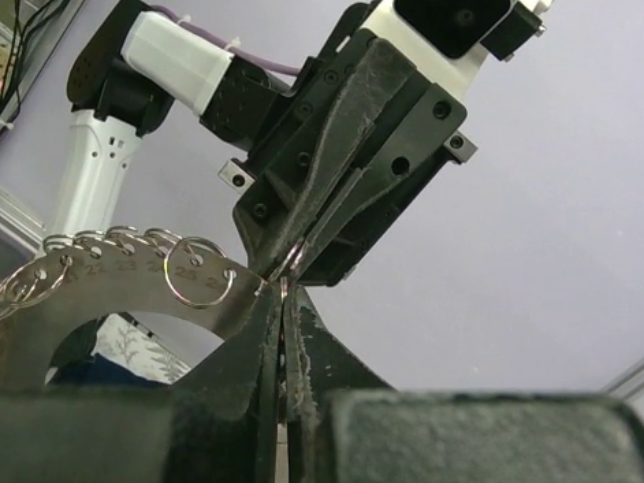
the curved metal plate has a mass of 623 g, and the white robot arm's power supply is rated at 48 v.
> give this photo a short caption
robot grippers at a ringed metal plate
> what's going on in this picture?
a black gripper in the foreground meets the gripper of a white and black robot arm near the end of a curved, numbered metal plate with wire rings through its holes.
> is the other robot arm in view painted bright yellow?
no, it's white and black
> the depth at the curved numbered metal strip near (105, 285)?
16.4 centimeters
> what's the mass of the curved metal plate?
the curved metal plate has a mass of 623 g.
